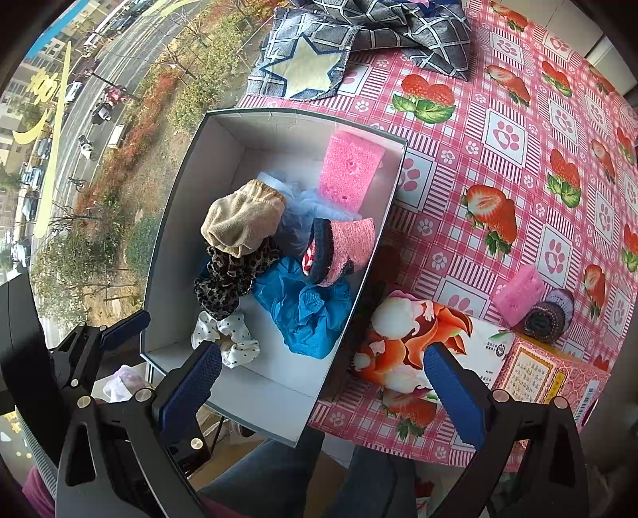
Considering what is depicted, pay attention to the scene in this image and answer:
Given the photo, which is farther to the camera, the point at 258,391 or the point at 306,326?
the point at 258,391

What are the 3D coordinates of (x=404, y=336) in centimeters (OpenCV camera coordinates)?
(7.1, 5.5, 19.8)

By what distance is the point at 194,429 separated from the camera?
0.368ft

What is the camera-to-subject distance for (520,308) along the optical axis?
213mm

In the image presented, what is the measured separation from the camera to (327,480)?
0.738 m

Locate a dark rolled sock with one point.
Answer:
(548,315)

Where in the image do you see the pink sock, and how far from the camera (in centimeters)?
[346,249], 19.9 centimeters

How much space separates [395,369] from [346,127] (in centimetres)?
21.3

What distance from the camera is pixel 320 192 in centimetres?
23.3

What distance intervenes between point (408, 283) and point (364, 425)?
182 millimetres

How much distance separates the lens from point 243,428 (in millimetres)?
564

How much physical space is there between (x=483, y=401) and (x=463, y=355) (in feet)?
0.495

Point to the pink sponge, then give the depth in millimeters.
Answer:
[349, 175], 202 millimeters

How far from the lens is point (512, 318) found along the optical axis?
0.711 feet

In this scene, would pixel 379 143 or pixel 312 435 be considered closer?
pixel 379 143

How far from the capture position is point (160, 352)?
9.44 inches

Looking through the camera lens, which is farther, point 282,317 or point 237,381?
point 237,381

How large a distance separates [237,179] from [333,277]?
193 mm

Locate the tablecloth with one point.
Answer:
(510, 99)

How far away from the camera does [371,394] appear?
0.269 m

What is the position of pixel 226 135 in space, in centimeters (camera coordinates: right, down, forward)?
(-11.1, -16.1, 24.0)
